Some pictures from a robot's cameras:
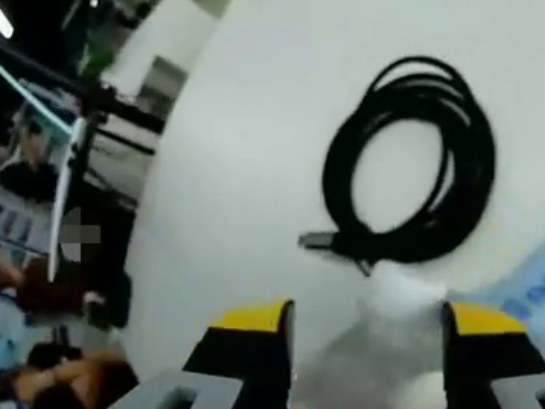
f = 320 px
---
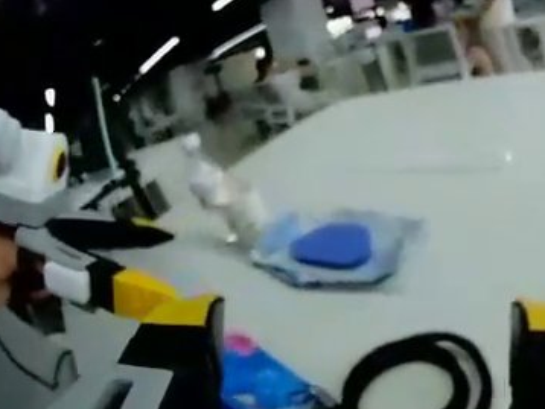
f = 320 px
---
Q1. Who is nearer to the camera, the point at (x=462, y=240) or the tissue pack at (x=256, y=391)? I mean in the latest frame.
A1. the tissue pack at (x=256, y=391)

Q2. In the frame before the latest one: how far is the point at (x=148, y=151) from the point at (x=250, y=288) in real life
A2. 57.4 inches

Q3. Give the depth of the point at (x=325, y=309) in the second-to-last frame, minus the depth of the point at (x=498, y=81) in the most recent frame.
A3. -19.5 inches

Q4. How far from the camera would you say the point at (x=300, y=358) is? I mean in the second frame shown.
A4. 10.5 inches

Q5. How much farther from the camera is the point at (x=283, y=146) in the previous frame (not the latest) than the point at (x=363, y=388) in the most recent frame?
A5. 1.9 inches

